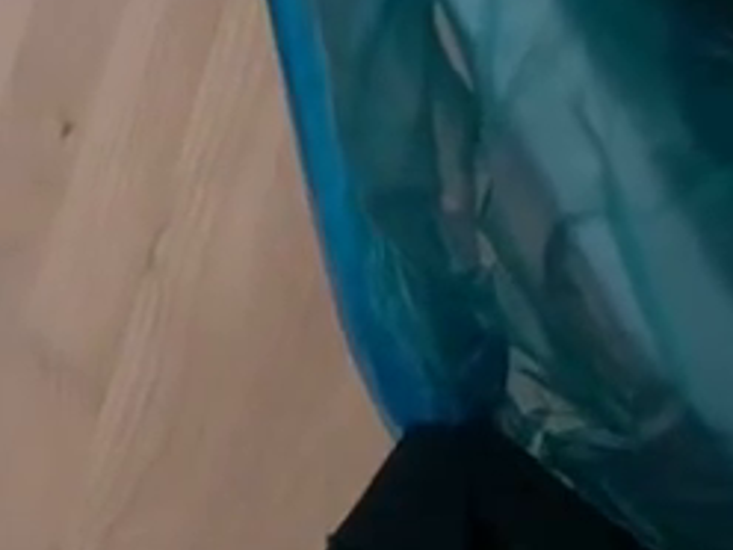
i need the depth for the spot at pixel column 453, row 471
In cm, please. 9.0 cm
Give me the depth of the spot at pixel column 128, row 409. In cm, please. 36.0 cm
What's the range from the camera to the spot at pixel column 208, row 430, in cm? 35.1 cm
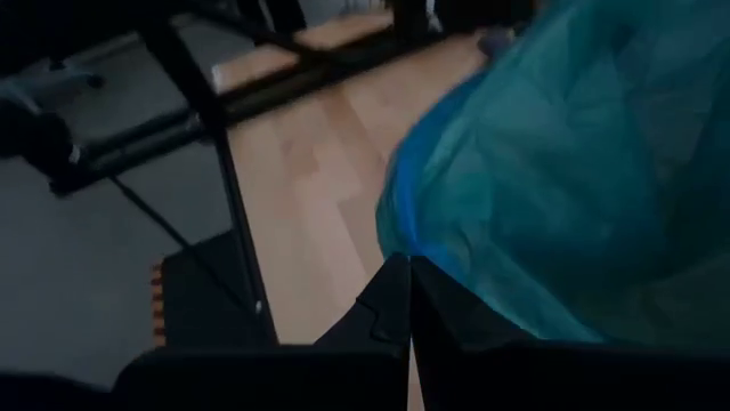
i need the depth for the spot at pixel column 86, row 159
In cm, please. 59.4 cm
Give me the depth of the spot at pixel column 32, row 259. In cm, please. 143.3 cm
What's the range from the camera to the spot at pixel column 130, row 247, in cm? 138.9 cm
